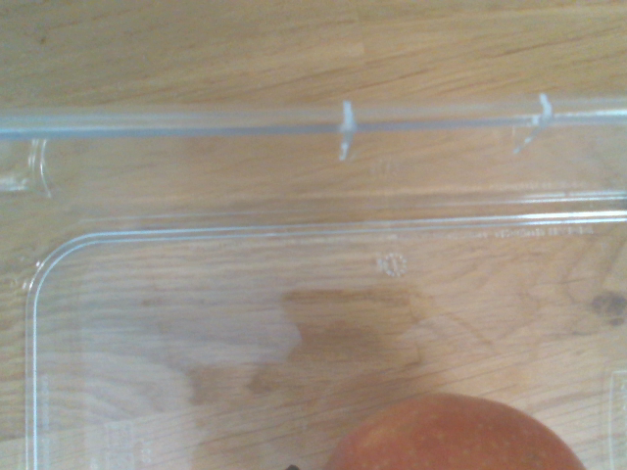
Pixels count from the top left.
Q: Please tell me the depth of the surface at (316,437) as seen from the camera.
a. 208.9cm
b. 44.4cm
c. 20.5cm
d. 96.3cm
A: c.
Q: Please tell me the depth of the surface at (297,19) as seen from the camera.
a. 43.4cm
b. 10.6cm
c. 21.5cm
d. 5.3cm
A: c.
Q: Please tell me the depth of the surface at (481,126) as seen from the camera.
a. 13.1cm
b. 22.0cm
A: b.
